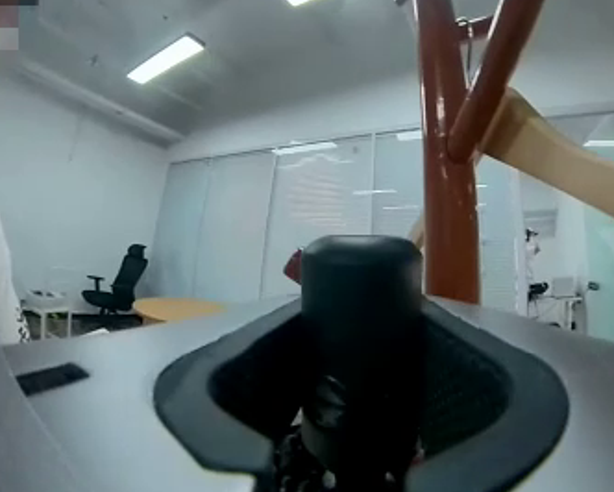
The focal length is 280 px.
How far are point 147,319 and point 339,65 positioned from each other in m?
3.103

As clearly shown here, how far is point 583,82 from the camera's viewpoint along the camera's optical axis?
3.916 feet

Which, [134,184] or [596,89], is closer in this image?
[596,89]

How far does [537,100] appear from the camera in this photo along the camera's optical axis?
4.738ft

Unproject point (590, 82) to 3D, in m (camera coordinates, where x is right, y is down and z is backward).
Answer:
(2.095, -1.063, -1.157)

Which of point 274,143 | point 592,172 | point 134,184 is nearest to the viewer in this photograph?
point 592,172

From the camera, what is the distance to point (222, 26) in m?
2.530

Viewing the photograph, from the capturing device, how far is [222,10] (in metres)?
2.291

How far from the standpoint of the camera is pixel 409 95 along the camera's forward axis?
2.058 metres

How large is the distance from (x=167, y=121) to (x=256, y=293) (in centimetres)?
325.5

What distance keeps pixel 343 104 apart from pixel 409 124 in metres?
0.764

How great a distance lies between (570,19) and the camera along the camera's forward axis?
3.712ft

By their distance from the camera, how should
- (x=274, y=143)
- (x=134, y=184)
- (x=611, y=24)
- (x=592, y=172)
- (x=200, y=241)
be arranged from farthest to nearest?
(x=134, y=184), (x=200, y=241), (x=274, y=143), (x=611, y=24), (x=592, y=172)

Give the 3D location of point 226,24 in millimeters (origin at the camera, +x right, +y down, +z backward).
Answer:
(-1033, -2366, -2492)

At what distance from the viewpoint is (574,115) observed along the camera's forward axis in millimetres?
1283

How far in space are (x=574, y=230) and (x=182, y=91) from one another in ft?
17.272

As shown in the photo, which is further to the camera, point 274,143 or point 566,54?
point 274,143

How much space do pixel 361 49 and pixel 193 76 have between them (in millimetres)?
2595

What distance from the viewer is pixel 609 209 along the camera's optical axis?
0.066 meters

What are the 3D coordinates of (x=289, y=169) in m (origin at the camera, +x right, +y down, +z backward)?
(-0.192, -0.759, -2.772)

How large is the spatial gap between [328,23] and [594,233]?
3.357m

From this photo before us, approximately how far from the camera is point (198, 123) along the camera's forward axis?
3905mm

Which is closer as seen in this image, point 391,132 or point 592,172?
point 592,172
